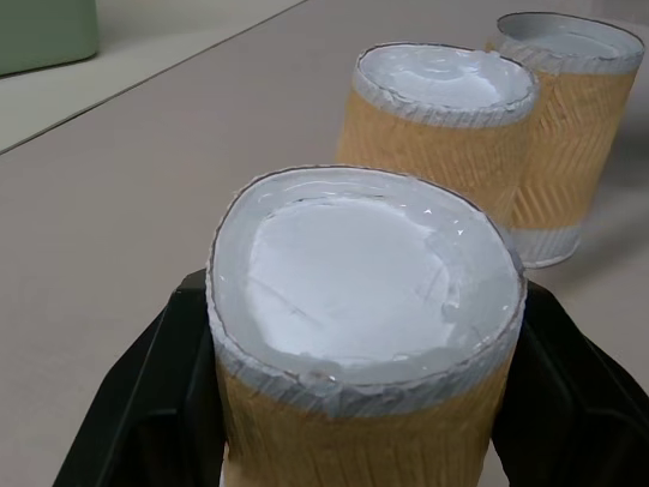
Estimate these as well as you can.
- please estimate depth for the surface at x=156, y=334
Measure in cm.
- 7.1 centimetres
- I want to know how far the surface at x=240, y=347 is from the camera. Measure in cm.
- 6.1 centimetres
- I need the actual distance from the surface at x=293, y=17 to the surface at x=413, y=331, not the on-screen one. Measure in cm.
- 45.9 centimetres
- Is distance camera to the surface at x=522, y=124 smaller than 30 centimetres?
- yes
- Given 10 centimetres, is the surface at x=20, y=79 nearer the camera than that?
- no
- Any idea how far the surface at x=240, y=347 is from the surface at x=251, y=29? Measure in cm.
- 42.5 centimetres
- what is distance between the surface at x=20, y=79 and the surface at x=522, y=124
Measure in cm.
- 34.1 centimetres
